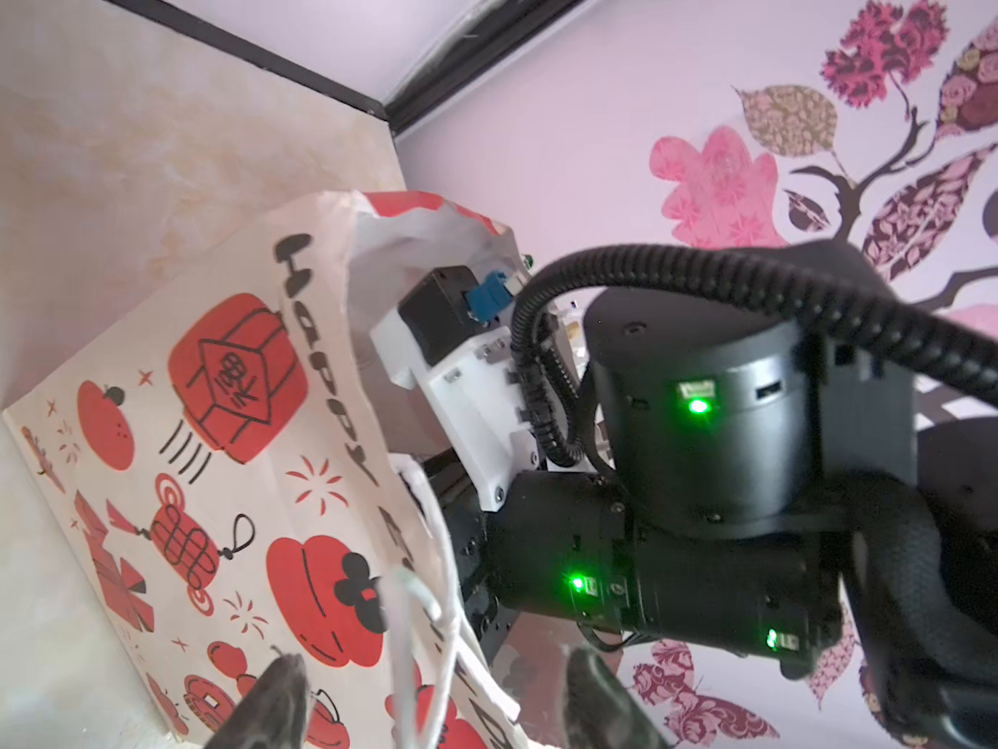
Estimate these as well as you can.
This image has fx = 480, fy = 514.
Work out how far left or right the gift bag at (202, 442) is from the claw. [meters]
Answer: Looks like 0.084 m left.
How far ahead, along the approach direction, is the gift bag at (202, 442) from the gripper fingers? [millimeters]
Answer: Approximately 95 mm.
